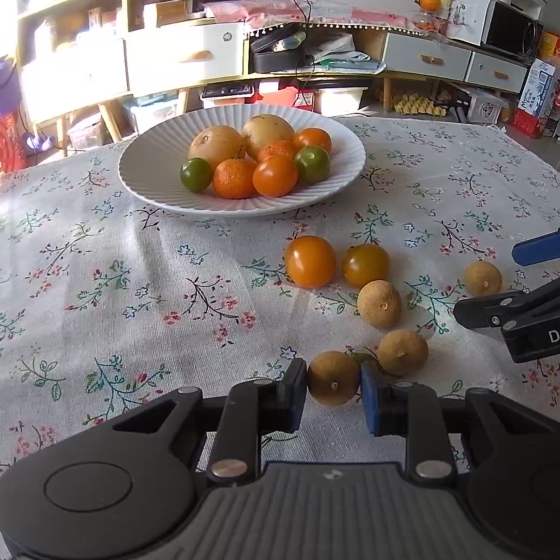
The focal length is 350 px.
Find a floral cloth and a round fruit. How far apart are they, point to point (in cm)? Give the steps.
Floral cloth: pixel (109, 302), depth ≈ 17.8 cm
Round fruit: pixel (310, 256), depth ≈ 20.1 cm
Offset in the image plane ≈ 12.4 cm
Depth offset = 20.1 - 17.8 = 2.3 cm
Straight-line distance = sqrt(offset in the image plane^2 + depth offset^2) = sqrt(12.4^2 + 2.3^2) = 12.6 cm
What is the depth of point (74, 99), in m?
0.71
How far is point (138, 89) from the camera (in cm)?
81.6
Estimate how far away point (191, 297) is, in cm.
19.2
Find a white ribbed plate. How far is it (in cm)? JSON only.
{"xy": [150, 162], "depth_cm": 24.6}
